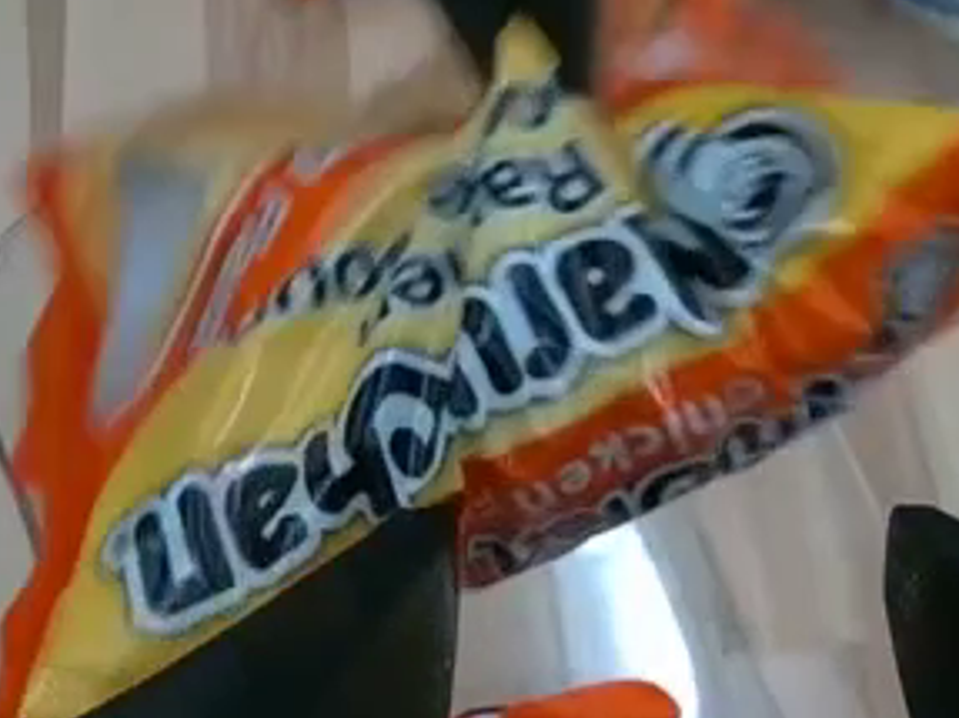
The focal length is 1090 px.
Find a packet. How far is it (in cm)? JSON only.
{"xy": [519, 312], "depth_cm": 10.8}
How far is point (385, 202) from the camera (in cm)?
11.5
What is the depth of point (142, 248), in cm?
13.0
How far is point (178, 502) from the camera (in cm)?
10.9
